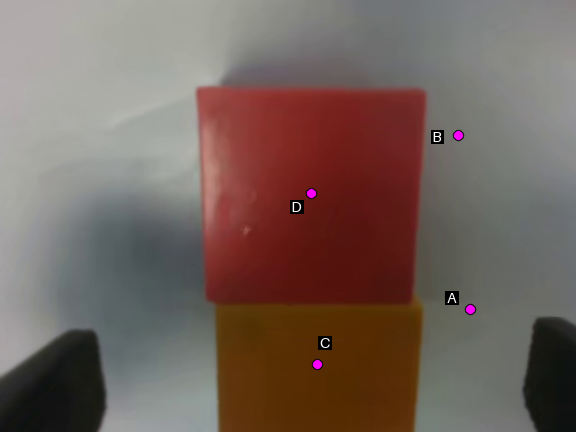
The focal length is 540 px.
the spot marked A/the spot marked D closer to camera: the spot marked D
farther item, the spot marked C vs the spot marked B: the spot marked B
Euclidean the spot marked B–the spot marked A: 4.4 centimeters
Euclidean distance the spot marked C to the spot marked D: 3.2 centimeters
